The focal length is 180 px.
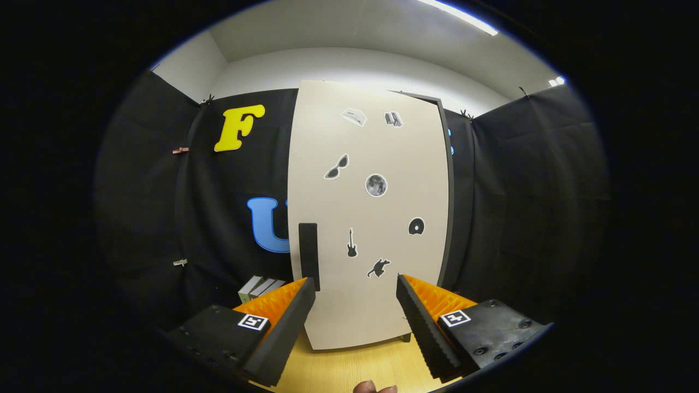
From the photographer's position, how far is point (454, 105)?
36.50 inches

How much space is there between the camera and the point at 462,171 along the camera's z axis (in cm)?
95.6

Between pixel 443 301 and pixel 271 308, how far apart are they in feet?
0.370

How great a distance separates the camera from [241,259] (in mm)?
676

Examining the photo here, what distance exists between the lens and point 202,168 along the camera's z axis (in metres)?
0.647

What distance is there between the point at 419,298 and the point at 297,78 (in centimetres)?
126.9

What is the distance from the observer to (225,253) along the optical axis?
66.3 centimetres

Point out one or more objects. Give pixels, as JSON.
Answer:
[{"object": "dark vertical handle", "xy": [308, 256]}, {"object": "wooden tabletop", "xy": [349, 368]}, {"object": "strip light", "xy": [461, 17]}, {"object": "cabinet door", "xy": [368, 213]}]

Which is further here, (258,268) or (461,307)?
(258,268)

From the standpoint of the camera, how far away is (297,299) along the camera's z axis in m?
0.107

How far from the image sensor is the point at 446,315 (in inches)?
2.68

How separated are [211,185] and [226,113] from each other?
0.487 m

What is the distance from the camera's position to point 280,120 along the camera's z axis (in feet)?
2.446

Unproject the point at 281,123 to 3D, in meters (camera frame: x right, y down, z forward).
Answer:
(-0.351, -0.449, 0.746)

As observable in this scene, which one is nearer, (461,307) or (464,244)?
(461,307)

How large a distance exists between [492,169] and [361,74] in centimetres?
107.9

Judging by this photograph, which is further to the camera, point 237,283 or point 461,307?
point 237,283

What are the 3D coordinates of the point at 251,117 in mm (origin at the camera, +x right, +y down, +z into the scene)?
(-534, -521, 723)
